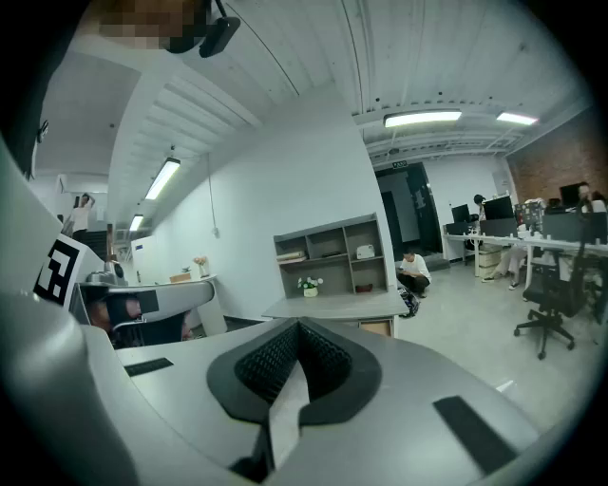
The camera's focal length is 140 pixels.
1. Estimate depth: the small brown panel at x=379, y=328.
72 centimetres
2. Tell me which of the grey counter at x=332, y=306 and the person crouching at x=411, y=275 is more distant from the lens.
the person crouching
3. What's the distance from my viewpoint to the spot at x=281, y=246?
129 centimetres
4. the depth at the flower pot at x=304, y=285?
116 centimetres
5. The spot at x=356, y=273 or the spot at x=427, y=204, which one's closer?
the spot at x=356, y=273
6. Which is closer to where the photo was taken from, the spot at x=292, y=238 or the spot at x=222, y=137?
the spot at x=292, y=238
